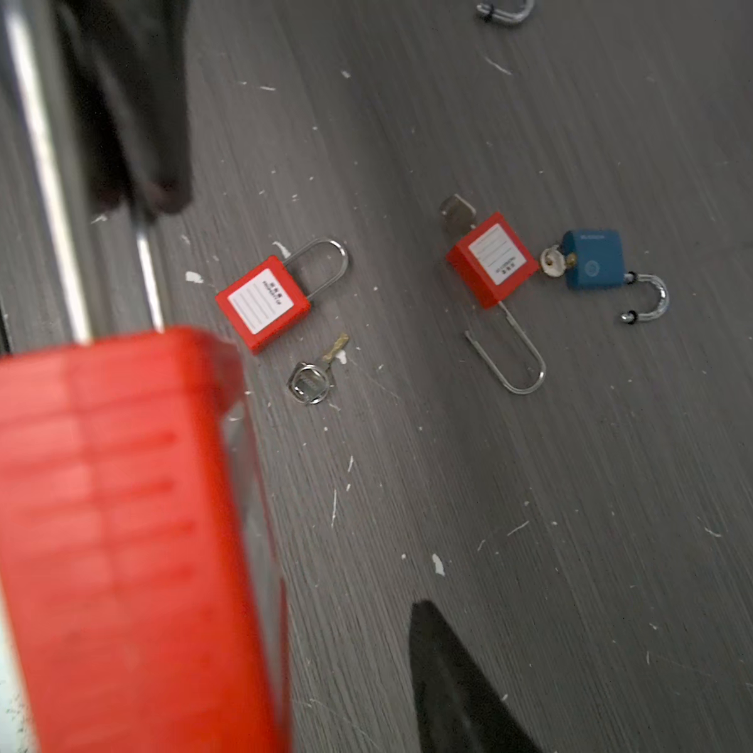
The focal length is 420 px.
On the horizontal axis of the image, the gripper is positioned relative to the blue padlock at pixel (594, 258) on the left.
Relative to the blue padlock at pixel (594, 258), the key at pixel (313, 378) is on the left in the image.
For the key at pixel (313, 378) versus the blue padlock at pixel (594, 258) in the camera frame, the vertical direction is down.
